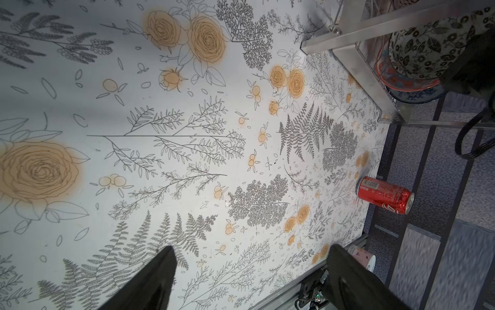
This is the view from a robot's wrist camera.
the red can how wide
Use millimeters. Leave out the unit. 63
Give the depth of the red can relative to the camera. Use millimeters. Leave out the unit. 447
